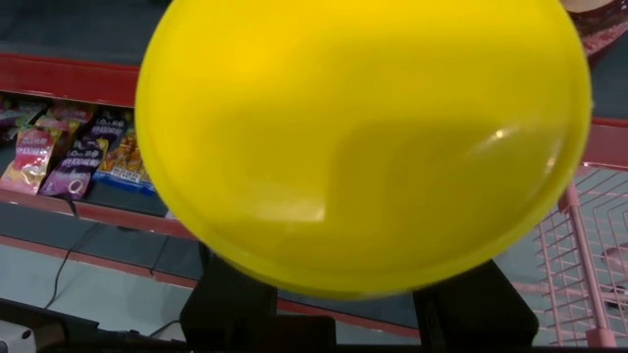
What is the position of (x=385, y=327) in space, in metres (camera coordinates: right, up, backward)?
(0.211, -0.430, -0.929)

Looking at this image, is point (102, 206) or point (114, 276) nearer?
point (102, 206)

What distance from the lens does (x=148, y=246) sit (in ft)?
3.47

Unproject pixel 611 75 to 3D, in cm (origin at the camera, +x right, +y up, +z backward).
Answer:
(22.5, 7.7, -24.4)

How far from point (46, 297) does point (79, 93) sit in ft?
3.75

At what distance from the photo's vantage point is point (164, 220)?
0.67 metres

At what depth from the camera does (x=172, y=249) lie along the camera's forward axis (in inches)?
41.16

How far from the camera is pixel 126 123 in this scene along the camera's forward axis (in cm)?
78.4

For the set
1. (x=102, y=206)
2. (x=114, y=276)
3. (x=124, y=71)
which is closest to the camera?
(x=124, y=71)

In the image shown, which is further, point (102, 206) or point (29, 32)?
point (102, 206)

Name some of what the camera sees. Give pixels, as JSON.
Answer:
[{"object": "pink cart", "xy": [589, 256]}]

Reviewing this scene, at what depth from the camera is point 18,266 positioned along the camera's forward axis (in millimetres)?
1157

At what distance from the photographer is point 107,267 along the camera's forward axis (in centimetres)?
107.0

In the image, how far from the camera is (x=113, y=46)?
313mm

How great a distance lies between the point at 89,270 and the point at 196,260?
1.372 ft

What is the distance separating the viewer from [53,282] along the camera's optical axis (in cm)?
112.4
